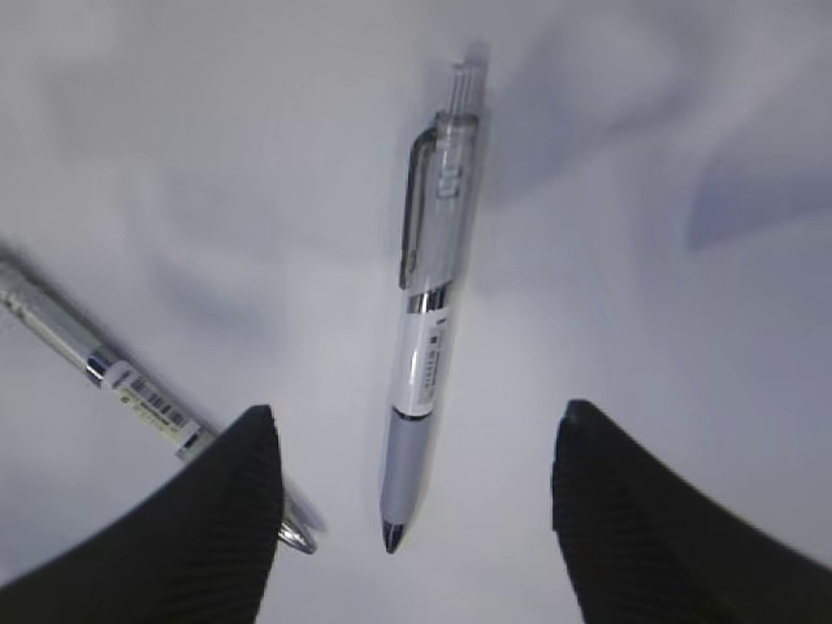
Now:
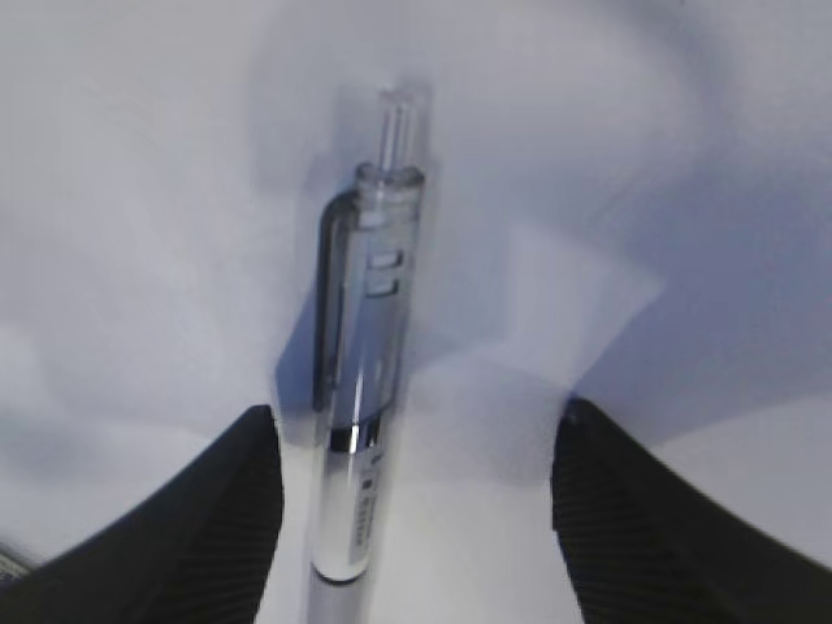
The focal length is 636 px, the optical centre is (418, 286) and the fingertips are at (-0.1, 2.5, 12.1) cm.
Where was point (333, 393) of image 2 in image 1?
[413, 268]
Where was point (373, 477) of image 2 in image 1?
[438, 335]
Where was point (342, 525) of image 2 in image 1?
[414, 371]
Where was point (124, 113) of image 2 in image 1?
[282, 52]
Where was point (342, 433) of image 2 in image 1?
[416, 298]
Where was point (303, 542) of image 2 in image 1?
[390, 379]
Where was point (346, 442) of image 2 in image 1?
[419, 305]
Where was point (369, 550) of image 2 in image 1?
[435, 395]
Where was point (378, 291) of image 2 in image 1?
[445, 194]
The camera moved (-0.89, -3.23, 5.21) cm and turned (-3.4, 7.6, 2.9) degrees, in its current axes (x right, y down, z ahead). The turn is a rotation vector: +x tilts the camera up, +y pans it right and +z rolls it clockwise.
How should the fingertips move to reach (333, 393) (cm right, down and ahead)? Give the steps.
In image 1: (413, 268)
Lens distortion: small
Corrected for the turn = (413, 268) rotated by (3.4, -7.6, -2.9) degrees = (326, 232)
Shift in y = 232 - 393 = -161 px
Pixels from centre = 232 - 286 = -54 px
Depth = (focal length * move down - pixels from centre * move ahead) / shift = (636 * (-3.23) - (-54) * 5.21) / (-161) = (-2054.28 - (-281.34)) / (-161) = -1772.94 / (-161) = 11.0 cm
Right of the camera = (x - centre x) * depth / focal length = (333 - 418) * 11.0 / 636 = -1.5 cm
Down from the camera = (y - centre y) * depth / focal length = (393 - 286) * 11.0 / 636 = 1.9 cm
From the fingertips = (right, down, depth) - fingertips = (-1.5, 1.9, 11.0) - (-0.1, 2.5, 12.1) = (-1.4, -0.6, -1.1) cm
Between the fingers? maybe
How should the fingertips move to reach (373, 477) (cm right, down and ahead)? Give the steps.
In image 1: (438, 335)
Lens distortion: small
Corrected for the turn = (438, 335) rotated by (3.4, -7.6, -2.9) degrees = (355, 298)
Shift in y = 298 - 477 = -179 px
Pixels from centre = 298 - 286 = 12 px
Depth = (focal length * move down - pixels from centre * move ahead) / shift = (636 * (-3.23) - 12 * 5.21) / (-179) = (-2054.28 - 62.52) / (-179) = -2116.8 / (-179) = 11.8 cm
Right of the camera = (x - centre x) * depth / focal length = (373 - 418) * 11.8 / 636 = -0.8 cm
Down from the camera = (y - centre y) * depth / focal length = (477 - 286) * 11.8 / 636 = 3.5 cm
From the fingertips = (right, down, depth) - fingertips = (-0.8, 3.5, 11.8) - (-0.1, 2.5, 12.1) = (-0.7, 1.0, -0.3) cm
Between the fingers? yes
